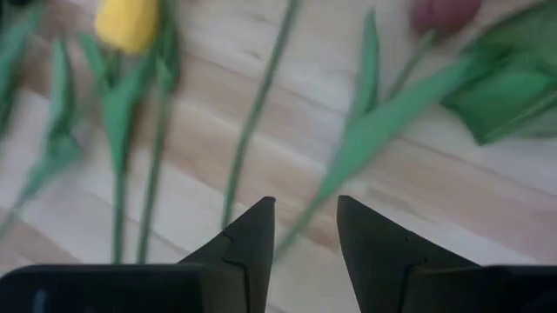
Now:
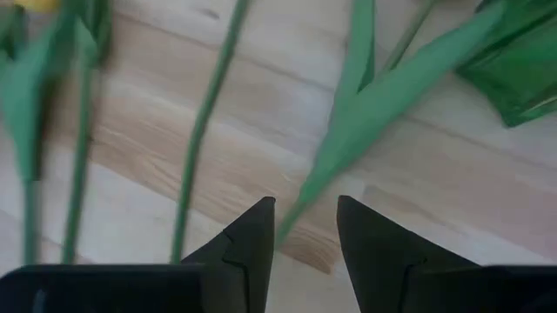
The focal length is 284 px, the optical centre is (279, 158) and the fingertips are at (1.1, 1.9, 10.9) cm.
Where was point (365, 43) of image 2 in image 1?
[370, 79]
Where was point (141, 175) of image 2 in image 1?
[200, 174]
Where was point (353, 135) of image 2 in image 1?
[358, 148]
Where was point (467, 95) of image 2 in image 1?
[449, 120]
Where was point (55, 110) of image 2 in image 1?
[138, 123]
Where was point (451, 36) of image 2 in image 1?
[434, 78]
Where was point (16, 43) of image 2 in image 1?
[115, 76]
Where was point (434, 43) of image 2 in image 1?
[422, 82]
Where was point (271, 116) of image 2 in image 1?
[298, 132]
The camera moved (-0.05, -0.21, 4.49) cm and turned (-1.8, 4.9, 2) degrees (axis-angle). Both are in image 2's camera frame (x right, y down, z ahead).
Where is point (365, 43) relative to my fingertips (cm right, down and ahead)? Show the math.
Match in image 1: (370, 79)
Lens distortion: small
Corrected for the turn = (370, 79) rotated by (1.8, -4.9, -2) degrees = (342, 69)
Parallax in y = 69 - 43 = 26 px
Pixels from centre = 69 - 158 = -89 px
Depth = (focal length × move down - pixels from centre × move ahead) / parallax = (284 × (-0.21) - (-89) × 4.49) / 26 = (-59.64 - (-399.61)) / 26 = 339.97 / 26 = 13.1 cm
Right of the camera = (x - centre x) × depth / focal length = (365 - 279) × 13.1 / 284 = 4.0 cm
Down from the camera = (y - centre y) × depth / focal length = (43 - 158) × 13.1 / 284 = -5.3 cm
Offset = (right, down, depth) - fingertips = (4.0, -5.3, 13.1) - (1.1, 1.9, 10.9) = (2.9, -7.2, 2.2) cm
Between the fingers? no
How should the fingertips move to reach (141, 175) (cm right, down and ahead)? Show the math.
Match in image 1: (200, 174)
Lens distortion: small
Corrected for the turn = (200, 174) rotated by (1.8, -4.9, -2) degrees = (174, 169)
Parallax in x = 174 - 141 = 33 px
Pixels from centre = 174 - 279 = -105 px
Depth = (focal length × move right - pixels from centre × move ahead) / parallax = (284 × (-0.05) - (-105) × 4.49) / 33 = (-14.2 - (-471.45)) / 33 = 457.25 / 33 = 13.9 cm
Right of the camera = (x - centre x) × depth / focal length = (141 - 279) × 13.9 / 284 = -6.8 cm
Down from the camera = (y - centre y) × depth / focal length = (175 - 158) × 13.9 / 284 = 0.8 cm
Offset = (right, down, depth) - fingertips = (-6.8, 0.8, 13.9) - (1.1, 1.9, 10.9) = (-7.9, -1.1, 3.0) cm
Between the fingers? no
